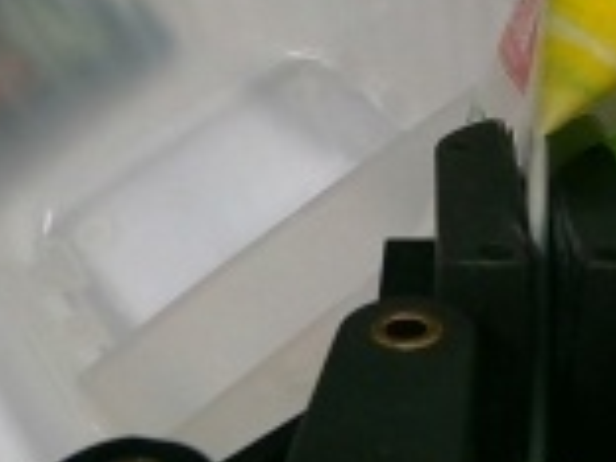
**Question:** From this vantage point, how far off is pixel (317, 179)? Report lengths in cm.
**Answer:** 29.7

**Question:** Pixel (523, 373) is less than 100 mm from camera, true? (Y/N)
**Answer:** Y

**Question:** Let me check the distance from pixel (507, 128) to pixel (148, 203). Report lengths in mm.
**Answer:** 215

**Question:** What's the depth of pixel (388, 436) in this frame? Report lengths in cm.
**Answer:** 6.2

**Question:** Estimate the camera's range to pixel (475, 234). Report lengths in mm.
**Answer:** 84

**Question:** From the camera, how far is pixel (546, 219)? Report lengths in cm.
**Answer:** 9.0

